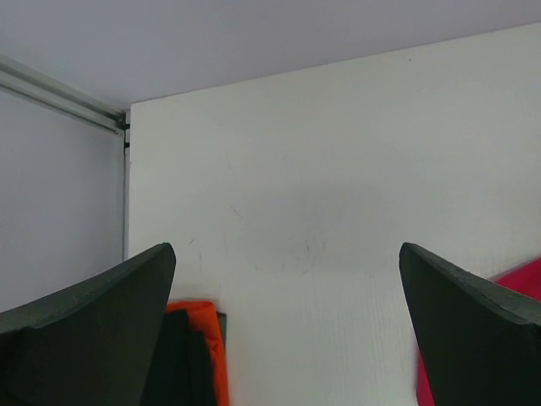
Depth reading at the point at <436, 247>? 40.8 centimeters.
Which is the more distant of the point at <95, 302> and the point at <162, 146>? The point at <162, 146>.
Who's closer to the camera, the point at <103, 218> or the point at <520, 340>? The point at <520, 340>.
